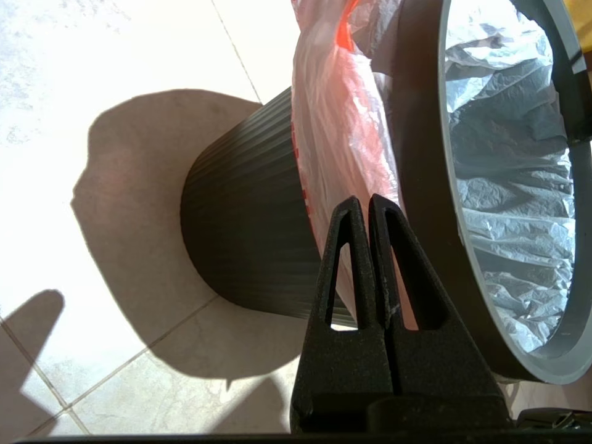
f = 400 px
Along the camera's viewing axis, the spot at pixel (x=378, y=128) is 0.15m out.
Looking at the bin seen at (x=243, y=234) and the spot at pixel (x=221, y=298), the one further back is the spot at pixel (x=221, y=298).
The z-distance from the camera to the spot at pixel (x=108, y=137) is 0.36m.
The camera sees the spot at pixel (x=456, y=260) at a depth of 0.14m.
The distance between the camera and the spot at pixel (x=98, y=32) comes out to 0.37m.
The distance from the camera to the spot at pixel (x=179, y=191) is 0.39m.
The spot at pixel (x=39, y=385) sits 0.31m from the camera.
